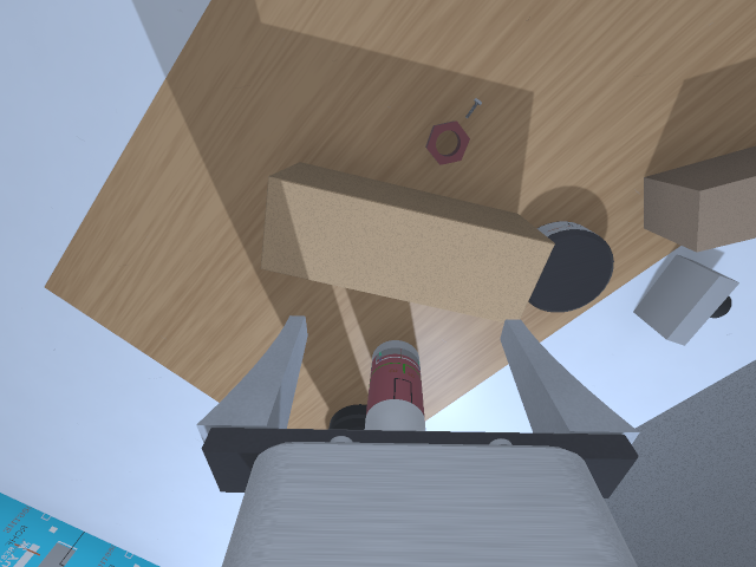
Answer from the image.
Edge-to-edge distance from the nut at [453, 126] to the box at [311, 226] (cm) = 2.8
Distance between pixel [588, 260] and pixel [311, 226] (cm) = 24.9
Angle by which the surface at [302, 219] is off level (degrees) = 0
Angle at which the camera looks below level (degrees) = 65
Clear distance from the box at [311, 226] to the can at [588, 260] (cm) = 1.0
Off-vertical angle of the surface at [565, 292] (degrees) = 90
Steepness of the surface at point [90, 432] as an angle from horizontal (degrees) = 0
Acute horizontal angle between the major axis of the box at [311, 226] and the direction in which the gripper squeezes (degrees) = 12
